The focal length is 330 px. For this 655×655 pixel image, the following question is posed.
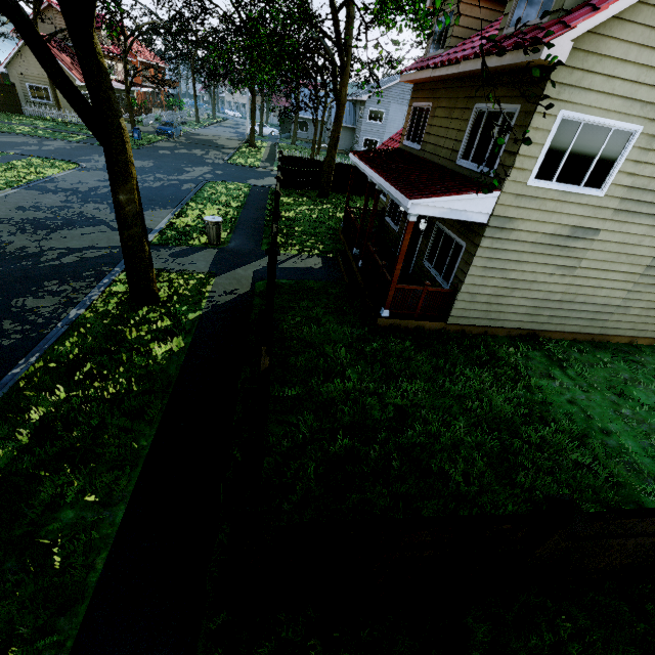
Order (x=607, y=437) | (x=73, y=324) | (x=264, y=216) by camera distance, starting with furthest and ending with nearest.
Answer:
(x=264, y=216)
(x=73, y=324)
(x=607, y=437)

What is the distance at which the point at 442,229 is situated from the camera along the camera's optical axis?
9.75 m

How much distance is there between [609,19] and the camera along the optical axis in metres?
5.74

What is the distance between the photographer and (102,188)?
16609mm

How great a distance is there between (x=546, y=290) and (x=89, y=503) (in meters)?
10.7

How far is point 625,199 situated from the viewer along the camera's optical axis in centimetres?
767

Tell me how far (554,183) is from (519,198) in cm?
79

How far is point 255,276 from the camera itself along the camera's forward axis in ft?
35.5

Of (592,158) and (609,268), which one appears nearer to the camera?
(592,158)

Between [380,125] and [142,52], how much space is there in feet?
134

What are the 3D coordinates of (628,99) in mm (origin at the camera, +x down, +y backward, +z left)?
(-4514, -6492, -5975)

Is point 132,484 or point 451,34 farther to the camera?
point 451,34

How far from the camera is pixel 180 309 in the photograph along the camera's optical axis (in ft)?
28.5

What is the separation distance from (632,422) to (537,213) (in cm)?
516

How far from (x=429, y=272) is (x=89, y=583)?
10.0 meters

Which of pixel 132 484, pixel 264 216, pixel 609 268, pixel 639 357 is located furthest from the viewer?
pixel 264 216

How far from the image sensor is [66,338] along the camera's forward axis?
7.30m

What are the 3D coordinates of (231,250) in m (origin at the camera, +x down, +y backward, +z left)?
(-2.91, -12.34, 3.60)

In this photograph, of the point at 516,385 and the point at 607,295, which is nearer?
the point at 516,385

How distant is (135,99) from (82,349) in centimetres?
5047

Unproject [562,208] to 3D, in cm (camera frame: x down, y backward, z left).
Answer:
(-277, -762, -546)

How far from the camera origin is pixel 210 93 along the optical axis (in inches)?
2569

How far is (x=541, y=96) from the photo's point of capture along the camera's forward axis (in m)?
6.30
